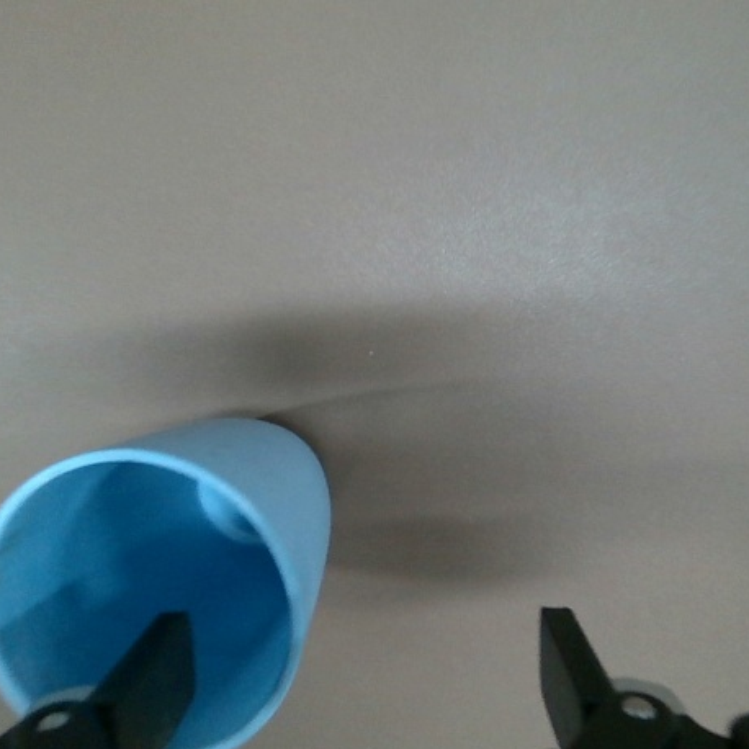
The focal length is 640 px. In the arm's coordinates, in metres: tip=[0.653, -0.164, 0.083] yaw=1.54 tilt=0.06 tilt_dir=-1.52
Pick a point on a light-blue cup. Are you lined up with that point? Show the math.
Light-blue cup: pixel (201, 519)
Spot straight below the gripper: (392, 514)
Error right in the picture ≈ -0.078 m
Error up in the picture ≈ -0.001 m
Picture right, in the arm's axes = (cos(yaw), sin(yaw)) = (cos(1.54), sin(1.54)) = (0.031, 1.000)
Picture up, in the arm's axes = (-sin(yaw), cos(yaw)) = (-1.000, 0.031)
Move = error right · picture right + error up · picture up = -0.078 · (0.031, 1.000) + (-0.001) · (-1.000, 0.031) = (-0.001, -0.078) m
New position = tip + move = (0.653, -0.164) + (-0.001, -0.078) = (0.652, -0.242) m
Distance to move = √((-0.001)² + (-0.078)²) = 0.078 m
Lined up (within 0.02 m)? 0.078 ≥ 0.02, so no
